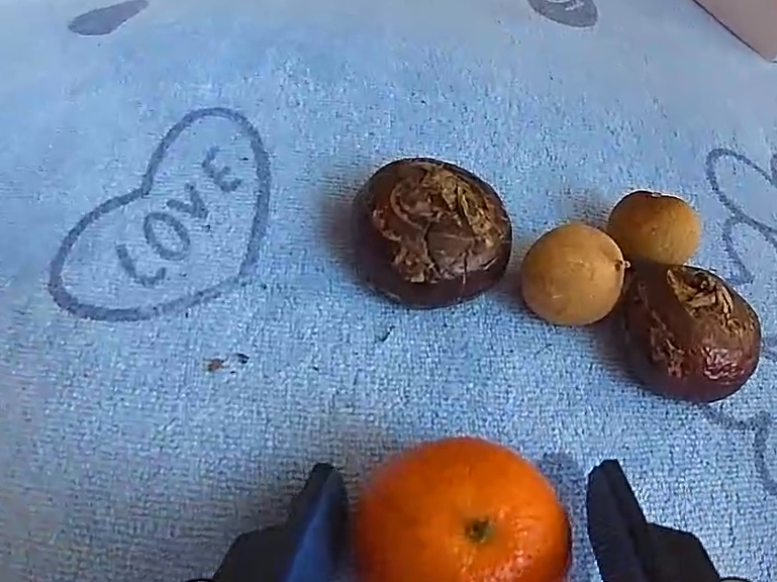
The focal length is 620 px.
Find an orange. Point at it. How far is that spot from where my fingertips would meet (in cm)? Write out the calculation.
Where the fingertips would meet: at (465, 480), depth: about 13.1 cm
Orange: at (459, 537), depth: about 9.5 cm
Ahead = object depth - fingertip depth = 9.5 - 13.1 = -3.6 cm
Right of the fingertips: about -0.1 cm
Down from the fingertips: about 0.0 cm
Total distance = sqrt(ahead^2 + right^2 + down^2) = sqrt((-3.6)^2 + (-0.1)^2 + 0.0^2) = 3.6 cm
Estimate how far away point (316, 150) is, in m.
0.18
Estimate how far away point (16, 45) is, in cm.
18.3
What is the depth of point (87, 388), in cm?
12.2
